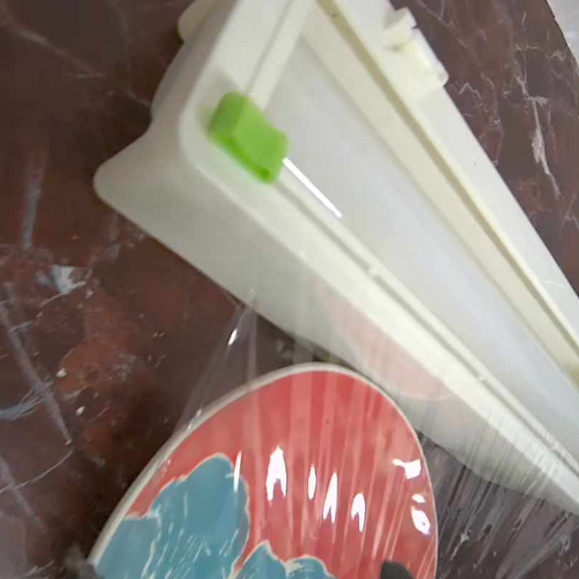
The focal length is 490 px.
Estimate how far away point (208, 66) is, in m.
0.128
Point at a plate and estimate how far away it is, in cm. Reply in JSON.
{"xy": [257, 526], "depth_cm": 22.3}
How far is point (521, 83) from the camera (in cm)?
37.6
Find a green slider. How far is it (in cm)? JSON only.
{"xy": [257, 145], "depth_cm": 13.0}
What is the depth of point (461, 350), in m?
0.223
